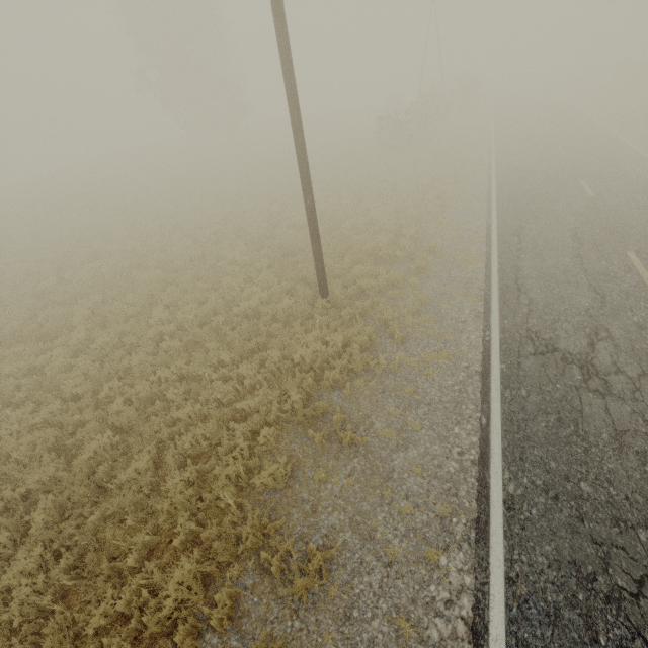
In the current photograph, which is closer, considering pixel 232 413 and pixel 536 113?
pixel 232 413

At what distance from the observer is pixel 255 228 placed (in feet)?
50.1

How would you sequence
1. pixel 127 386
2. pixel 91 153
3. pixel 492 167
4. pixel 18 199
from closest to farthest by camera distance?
pixel 127 386 → pixel 492 167 → pixel 18 199 → pixel 91 153

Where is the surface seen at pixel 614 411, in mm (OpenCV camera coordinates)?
(5201, 1570, 5809)

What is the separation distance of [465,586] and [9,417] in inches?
400

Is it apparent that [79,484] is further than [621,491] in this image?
Yes

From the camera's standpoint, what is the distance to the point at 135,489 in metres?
5.73

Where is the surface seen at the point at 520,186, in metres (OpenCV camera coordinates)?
(9.41, -6.55, 15.48)

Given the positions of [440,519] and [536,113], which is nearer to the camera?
[440,519]

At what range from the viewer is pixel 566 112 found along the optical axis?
2866 cm

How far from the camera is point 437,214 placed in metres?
14.7

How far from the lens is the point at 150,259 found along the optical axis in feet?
45.9

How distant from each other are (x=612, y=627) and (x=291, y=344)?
23.2ft

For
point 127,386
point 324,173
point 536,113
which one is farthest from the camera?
point 536,113

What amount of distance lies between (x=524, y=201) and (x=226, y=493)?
615 inches

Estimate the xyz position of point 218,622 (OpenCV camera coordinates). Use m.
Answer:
(-1.40, 3.96, 4.30)

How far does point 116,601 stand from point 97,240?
56.5 ft

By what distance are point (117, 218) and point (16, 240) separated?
5.45 m

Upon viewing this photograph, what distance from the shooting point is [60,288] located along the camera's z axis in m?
13.1

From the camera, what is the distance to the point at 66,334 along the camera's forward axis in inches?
415
